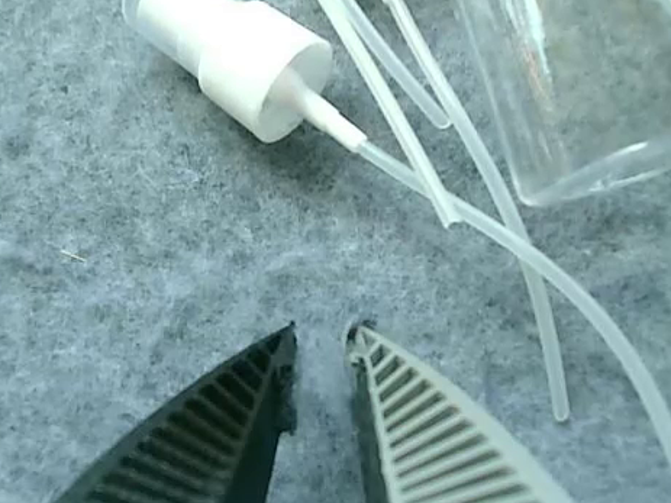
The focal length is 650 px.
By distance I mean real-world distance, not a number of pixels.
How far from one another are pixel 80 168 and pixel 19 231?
21mm

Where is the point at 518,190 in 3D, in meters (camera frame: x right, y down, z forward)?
(0.037, -0.012, 0.134)

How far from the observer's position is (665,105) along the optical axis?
0.13 meters

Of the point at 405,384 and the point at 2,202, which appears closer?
the point at 405,384

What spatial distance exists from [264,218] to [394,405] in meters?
0.05

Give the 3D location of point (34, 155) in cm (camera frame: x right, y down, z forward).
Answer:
(-7.0, -2.2, 15.1)

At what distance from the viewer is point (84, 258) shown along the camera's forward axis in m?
0.15

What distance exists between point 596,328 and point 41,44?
13.8cm

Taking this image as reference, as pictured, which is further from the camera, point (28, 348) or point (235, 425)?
point (28, 348)

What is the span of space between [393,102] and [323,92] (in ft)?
0.05

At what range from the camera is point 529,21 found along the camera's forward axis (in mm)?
135

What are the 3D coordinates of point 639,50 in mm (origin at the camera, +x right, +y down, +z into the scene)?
(60, -40, 132)

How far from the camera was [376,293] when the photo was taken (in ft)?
0.45

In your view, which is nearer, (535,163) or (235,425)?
(235,425)

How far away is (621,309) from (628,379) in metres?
0.01

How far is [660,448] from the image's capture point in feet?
0.42

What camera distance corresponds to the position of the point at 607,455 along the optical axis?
128 millimetres

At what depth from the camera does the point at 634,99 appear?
0.13 m

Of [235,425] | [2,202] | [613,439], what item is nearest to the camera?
[235,425]

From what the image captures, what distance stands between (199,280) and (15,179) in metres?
0.05

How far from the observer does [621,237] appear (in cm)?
13.0

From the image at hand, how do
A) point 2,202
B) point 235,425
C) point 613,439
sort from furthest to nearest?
point 2,202, point 613,439, point 235,425

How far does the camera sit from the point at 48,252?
148mm
